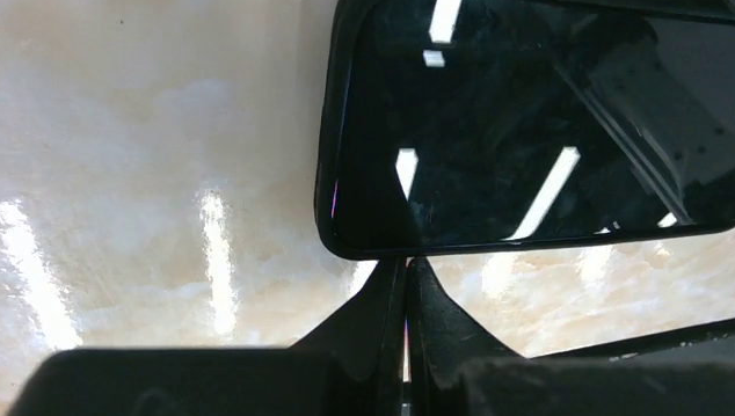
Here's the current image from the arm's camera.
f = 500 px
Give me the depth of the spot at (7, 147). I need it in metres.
0.102
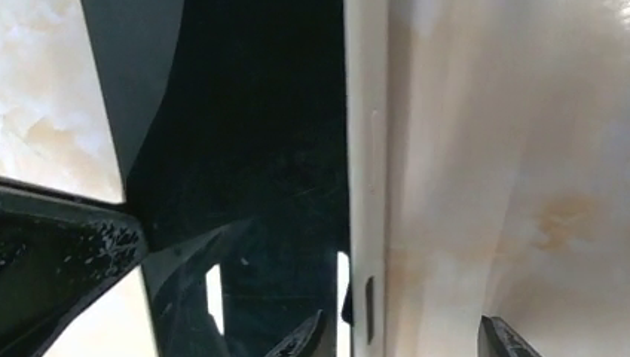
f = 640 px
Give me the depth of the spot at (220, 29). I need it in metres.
0.154
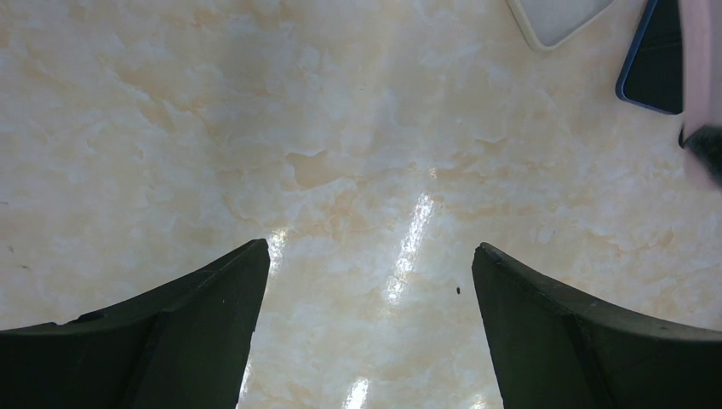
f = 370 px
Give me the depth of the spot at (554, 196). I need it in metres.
0.325
